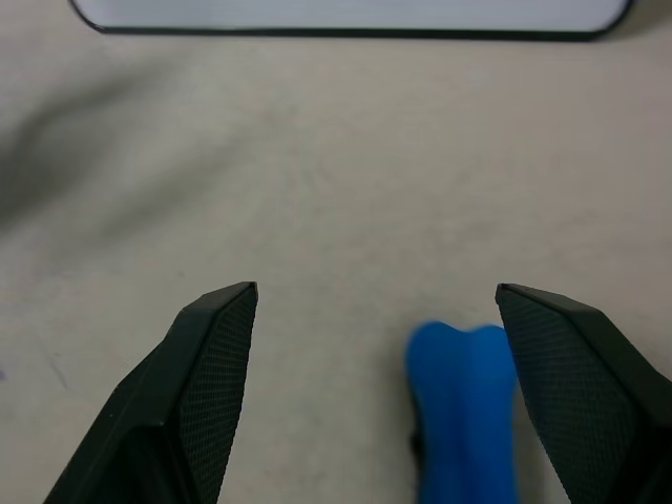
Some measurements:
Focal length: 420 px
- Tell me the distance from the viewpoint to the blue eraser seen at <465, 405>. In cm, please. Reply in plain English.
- The estimated depth of the blue eraser seen at <465, 405> from the camera is 11.7 centimetres.
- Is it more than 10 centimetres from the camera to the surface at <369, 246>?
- Yes
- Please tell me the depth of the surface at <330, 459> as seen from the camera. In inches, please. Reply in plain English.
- The surface at <330, 459> sits 4.9 inches from the camera.
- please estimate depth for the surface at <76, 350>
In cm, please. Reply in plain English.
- The surface at <76, 350> lies at roughly 16.4 centimetres from the camera.
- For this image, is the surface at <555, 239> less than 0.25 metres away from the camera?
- Yes
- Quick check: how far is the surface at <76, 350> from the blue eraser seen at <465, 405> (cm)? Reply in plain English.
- The straight-line distance between the surface at <76, 350> and the blue eraser seen at <465, 405> is 14.8 centimetres.
